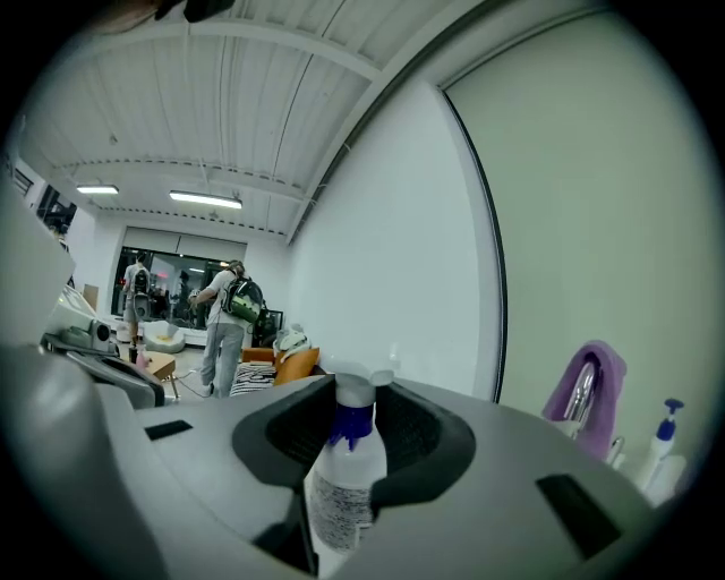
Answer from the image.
Question: does point (254, 360) exceed 1m in distance from the camera
a: No b: Yes
Answer: b: Yes

Question: I'd like the distance from the camera to point (231, 372).
a: 0.45m b: 0.76m c: 1.27m
Answer: c: 1.27m

Question: What is the direct line distance between point (334, 211) and point (458, 264)?
a: 2.69m b: 1.33m
Answer: b: 1.33m

Question: How far into the scene is point (395, 148), counting from the camera?
a: 0.38m b: 1.49m c: 0.75m
Answer: c: 0.75m

